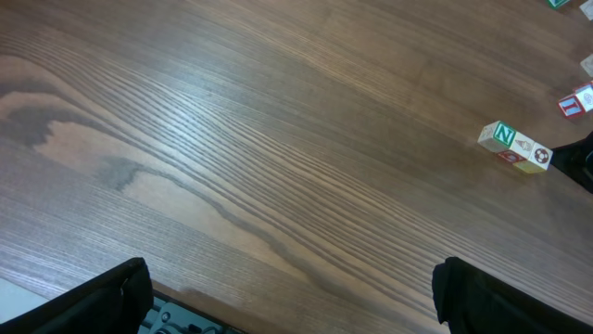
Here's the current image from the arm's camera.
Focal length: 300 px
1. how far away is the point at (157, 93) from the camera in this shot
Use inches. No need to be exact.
around 16 in
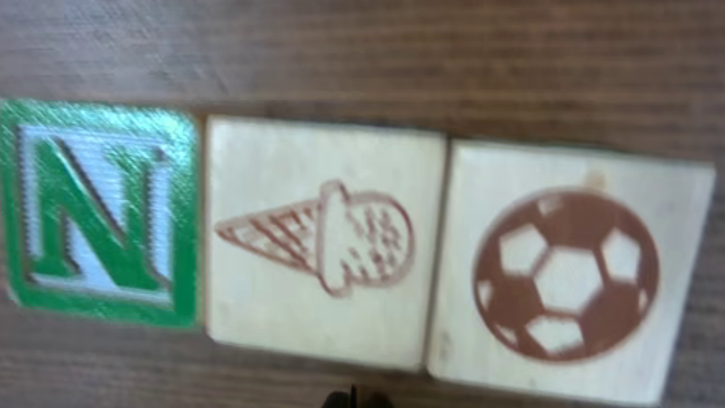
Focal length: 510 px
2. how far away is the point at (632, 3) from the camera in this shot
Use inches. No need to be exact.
around 3 in
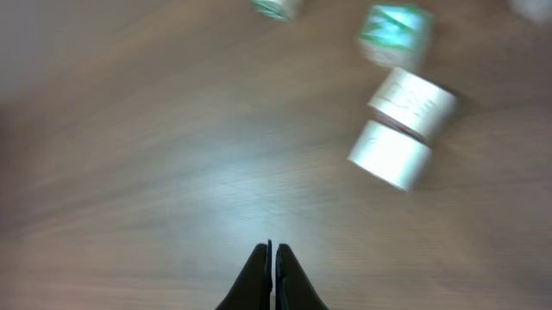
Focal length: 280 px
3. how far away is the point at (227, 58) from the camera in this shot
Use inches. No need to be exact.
around 12 in
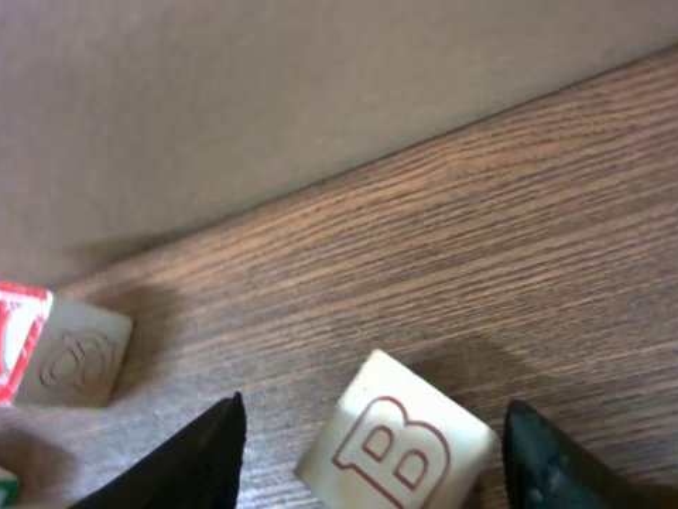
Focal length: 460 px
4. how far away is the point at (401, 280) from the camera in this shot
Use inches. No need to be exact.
around 5 in
